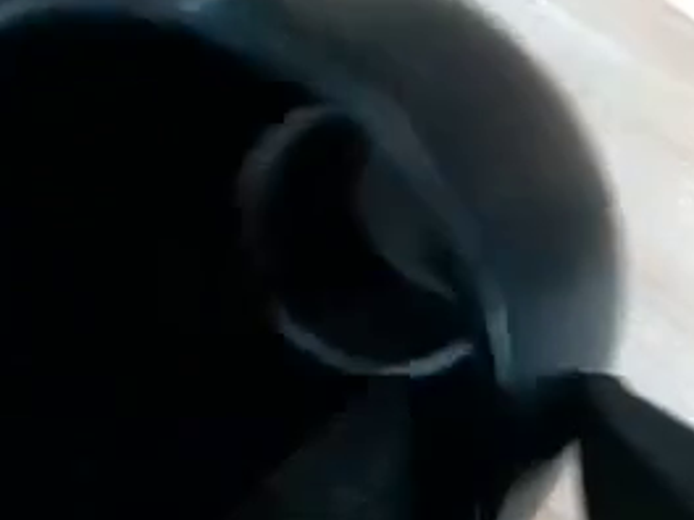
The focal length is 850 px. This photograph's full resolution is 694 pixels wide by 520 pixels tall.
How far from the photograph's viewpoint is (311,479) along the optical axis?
75 millimetres

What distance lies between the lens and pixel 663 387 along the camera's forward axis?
0.232m

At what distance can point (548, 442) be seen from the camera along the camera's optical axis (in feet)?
0.320

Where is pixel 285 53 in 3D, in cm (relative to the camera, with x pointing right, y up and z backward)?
(-0.6, 2.2, -9.2)

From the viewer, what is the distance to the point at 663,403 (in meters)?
0.232

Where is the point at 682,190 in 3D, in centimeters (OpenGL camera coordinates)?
(9.5, 2.0, -23.4)

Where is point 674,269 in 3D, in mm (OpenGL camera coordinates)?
(93, -3, -233)

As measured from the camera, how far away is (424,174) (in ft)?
0.292

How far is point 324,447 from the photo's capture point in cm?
8.3

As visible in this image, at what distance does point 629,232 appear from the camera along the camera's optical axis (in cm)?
23.1

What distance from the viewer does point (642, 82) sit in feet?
0.764

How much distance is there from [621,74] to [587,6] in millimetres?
21

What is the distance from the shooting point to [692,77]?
235 millimetres

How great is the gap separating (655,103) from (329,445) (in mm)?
185
